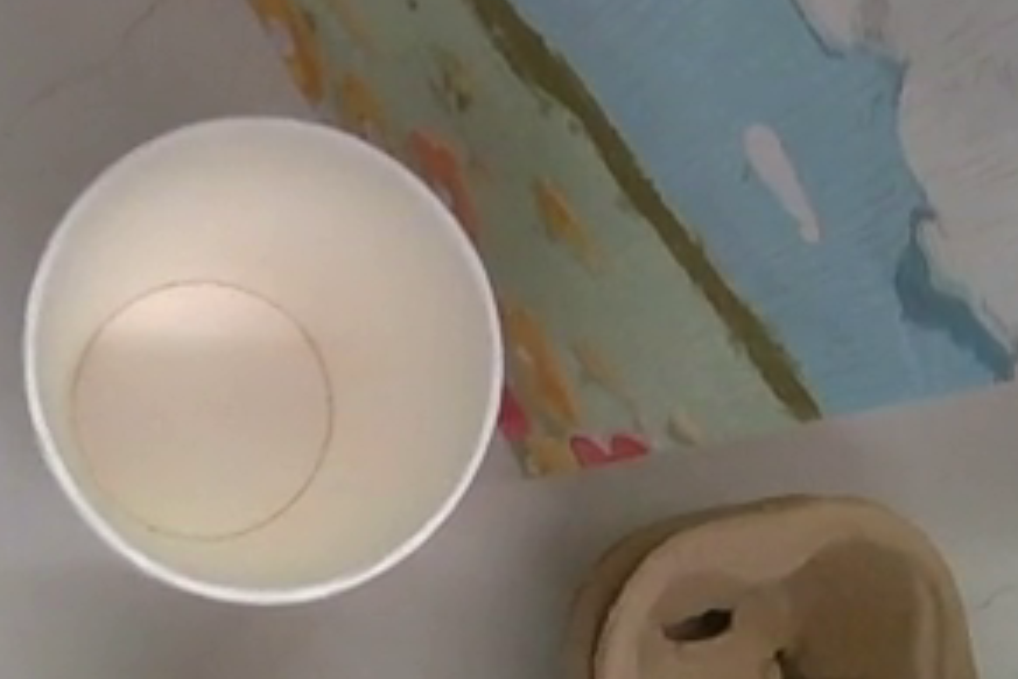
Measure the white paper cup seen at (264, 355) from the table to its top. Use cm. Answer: 11.3
